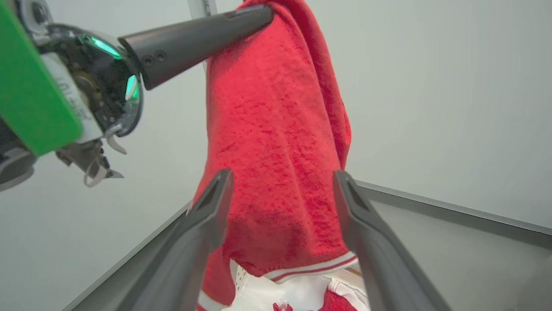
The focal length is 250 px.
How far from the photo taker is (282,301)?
1.559 feet

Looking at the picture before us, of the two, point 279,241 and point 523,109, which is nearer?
point 279,241

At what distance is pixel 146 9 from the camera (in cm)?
49.7

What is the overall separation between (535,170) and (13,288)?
1.020 metres

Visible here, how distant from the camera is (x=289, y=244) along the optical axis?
0.152 meters

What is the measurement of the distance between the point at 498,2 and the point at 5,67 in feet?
2.011

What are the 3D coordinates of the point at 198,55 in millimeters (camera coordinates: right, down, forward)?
(-37, -48, 118)

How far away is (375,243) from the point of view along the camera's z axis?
0.073 m

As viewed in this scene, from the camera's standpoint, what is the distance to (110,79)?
0.327 feet

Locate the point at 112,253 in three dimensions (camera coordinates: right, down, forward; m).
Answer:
(-0.373, 0.224, 0.553)

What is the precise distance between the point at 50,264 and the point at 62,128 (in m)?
0.554

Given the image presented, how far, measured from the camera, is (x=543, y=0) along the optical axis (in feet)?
1.221

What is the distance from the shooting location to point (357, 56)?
1.846 ft

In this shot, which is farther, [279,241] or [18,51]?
[279,241]

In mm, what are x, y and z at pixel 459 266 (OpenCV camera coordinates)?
(425, 257, 563)

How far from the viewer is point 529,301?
13.89 inches

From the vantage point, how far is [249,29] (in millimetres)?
135

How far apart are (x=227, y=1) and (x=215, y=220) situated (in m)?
0.717

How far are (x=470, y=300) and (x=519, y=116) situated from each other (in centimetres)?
38.3

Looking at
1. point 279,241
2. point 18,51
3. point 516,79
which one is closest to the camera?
point 18,51

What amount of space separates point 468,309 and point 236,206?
23.82 inches

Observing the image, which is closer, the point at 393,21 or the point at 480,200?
the point at 393,21

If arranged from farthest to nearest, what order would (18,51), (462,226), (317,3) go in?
(462,226)
(317,3)
(18,51)
